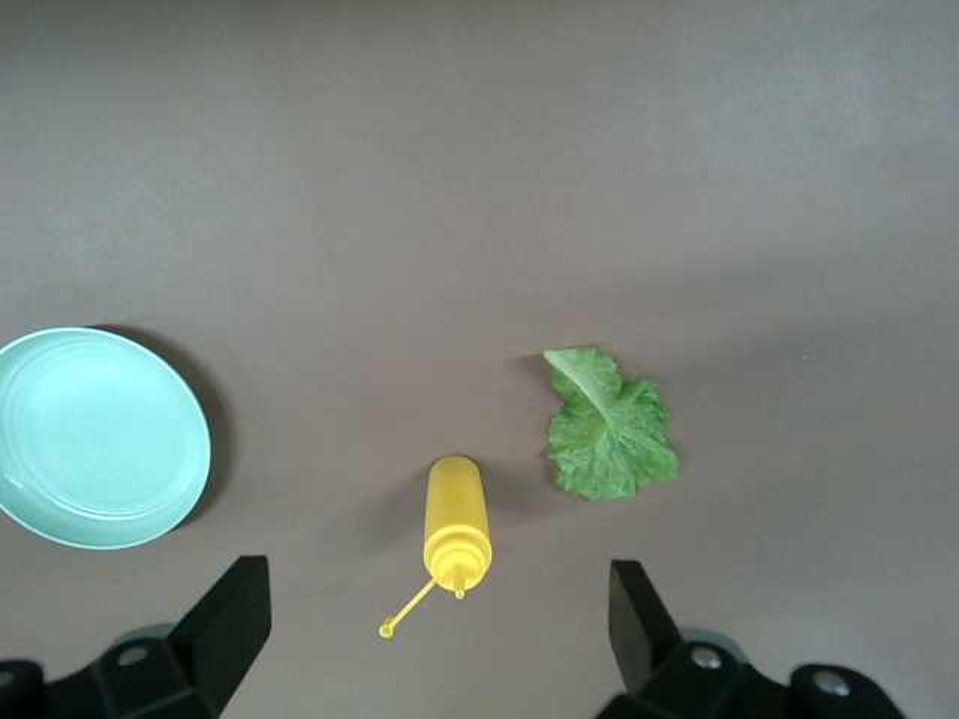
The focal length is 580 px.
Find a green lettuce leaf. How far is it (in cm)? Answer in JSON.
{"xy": [607, 433], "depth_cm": 51.6}
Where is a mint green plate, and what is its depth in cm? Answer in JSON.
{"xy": [105, 435], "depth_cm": 50.4}
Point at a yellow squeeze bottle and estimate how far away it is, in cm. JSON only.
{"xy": [457, 550], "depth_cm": 38.9}
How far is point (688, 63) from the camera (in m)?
0.465
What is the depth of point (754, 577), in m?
0.575
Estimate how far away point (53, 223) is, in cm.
46.8
